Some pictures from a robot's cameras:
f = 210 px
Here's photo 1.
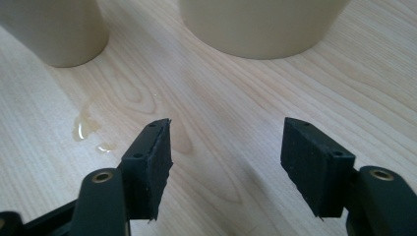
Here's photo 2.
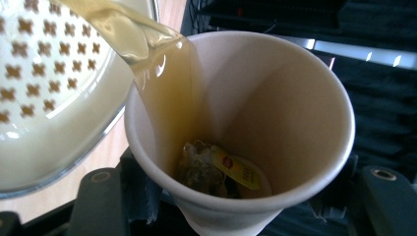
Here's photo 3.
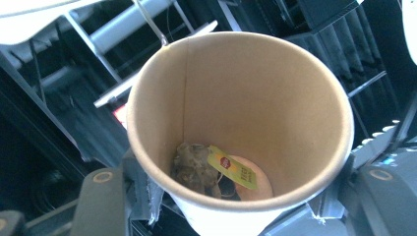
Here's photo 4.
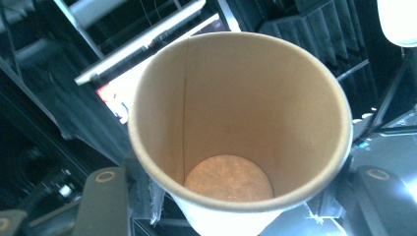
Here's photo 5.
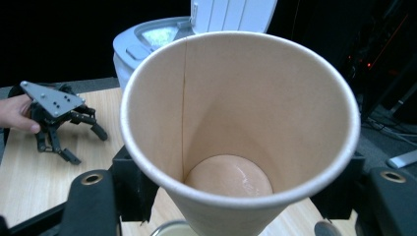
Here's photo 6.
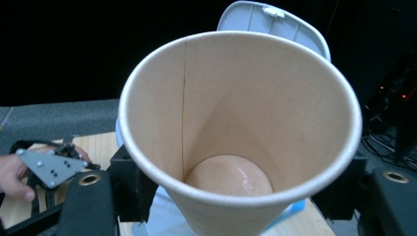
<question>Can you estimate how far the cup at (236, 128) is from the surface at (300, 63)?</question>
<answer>2.4 in</answer>
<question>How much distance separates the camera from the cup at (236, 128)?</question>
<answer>5.2 in</answer>
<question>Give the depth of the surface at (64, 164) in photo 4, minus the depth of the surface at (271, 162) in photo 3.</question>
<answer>38.9 in</answer>
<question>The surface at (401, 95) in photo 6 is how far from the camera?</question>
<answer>62.3 in</answer>
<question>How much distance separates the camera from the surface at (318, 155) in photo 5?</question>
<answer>3.0 in</answer>
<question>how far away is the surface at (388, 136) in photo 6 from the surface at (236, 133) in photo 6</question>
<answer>82.4 in</answer>
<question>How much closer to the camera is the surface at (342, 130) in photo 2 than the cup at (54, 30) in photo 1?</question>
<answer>2.6 in</answer>
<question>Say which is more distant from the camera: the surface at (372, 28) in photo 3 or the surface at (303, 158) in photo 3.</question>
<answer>the surface at (372, 28) in photo 3</answer>
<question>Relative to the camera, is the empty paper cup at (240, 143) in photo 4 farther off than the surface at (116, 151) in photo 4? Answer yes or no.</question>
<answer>no</answer>
